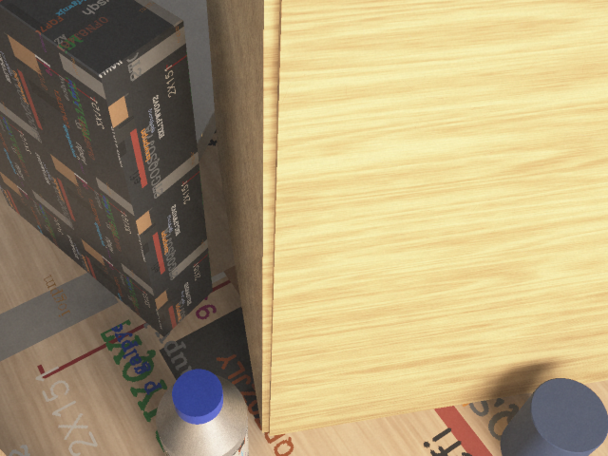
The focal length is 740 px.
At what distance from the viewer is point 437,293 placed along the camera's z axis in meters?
0.413

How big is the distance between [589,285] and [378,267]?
0.485 feet

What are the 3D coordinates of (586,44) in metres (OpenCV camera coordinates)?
(0.102, -0.066, 0.270)

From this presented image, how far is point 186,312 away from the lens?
60.7 cm

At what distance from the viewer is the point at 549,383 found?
0.512 m

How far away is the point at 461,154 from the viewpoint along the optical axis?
0.310 metres

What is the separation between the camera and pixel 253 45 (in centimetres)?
27.7

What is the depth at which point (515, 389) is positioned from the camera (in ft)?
1.884

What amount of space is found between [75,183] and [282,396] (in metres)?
0.200

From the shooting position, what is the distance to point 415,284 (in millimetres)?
399

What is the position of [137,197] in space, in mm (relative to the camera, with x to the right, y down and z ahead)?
(-102, -19, 449)

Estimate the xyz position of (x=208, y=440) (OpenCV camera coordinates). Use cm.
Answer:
(-5.8, 13.0, 45.2)

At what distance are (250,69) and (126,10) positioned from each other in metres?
0.127

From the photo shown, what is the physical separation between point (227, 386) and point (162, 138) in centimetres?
16.3

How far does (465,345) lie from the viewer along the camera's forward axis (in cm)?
48.3

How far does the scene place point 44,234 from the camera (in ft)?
2.119

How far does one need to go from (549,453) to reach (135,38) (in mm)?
372
